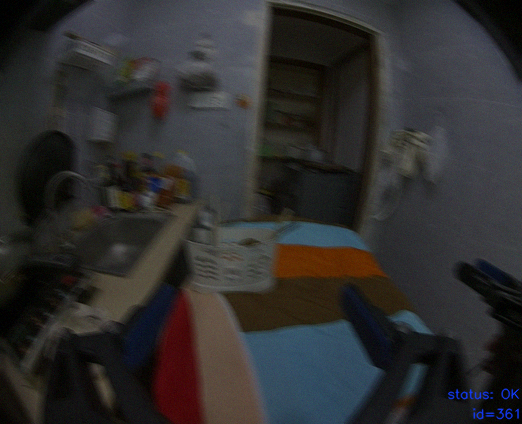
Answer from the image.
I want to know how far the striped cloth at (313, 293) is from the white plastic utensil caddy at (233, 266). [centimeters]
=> 18.9 centimetres
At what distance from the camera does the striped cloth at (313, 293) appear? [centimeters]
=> 41.9 centimetres
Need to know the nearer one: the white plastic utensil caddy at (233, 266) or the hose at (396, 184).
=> the white plastic utensil caddy
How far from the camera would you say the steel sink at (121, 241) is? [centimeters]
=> 74.2 centimetres
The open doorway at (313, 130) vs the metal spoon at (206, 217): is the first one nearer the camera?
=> no
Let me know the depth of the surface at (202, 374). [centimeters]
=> 23.2 centimetres
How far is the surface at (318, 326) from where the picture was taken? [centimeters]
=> 32.9 centimetres
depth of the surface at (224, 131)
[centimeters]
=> 87.0 centimetres
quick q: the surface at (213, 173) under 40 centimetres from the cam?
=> no
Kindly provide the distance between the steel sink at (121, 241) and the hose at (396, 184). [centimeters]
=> 138.1 centimetres
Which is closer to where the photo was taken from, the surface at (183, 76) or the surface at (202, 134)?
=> the surface at (183, 76)
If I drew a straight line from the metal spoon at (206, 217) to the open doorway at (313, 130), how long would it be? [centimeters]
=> 213.9 centimetres
